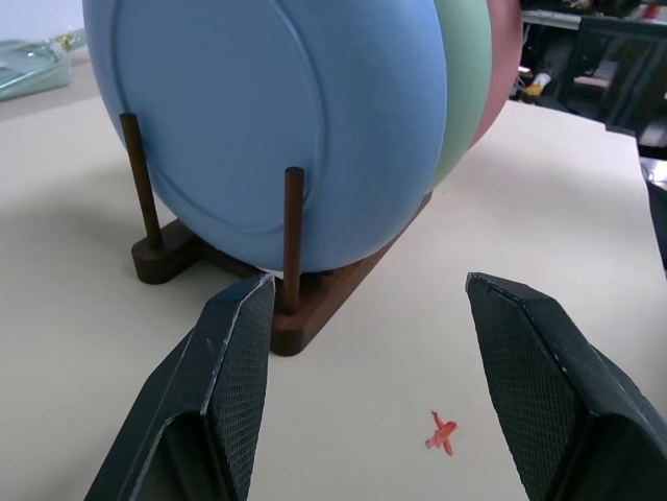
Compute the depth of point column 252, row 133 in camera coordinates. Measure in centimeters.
17.1 cm

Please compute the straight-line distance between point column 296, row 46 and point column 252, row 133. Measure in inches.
1.7 in

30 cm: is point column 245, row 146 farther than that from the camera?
no

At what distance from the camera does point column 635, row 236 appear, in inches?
13.2 in

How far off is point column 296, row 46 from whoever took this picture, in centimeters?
13.9 cm

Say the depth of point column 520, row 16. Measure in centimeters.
24.2 cm

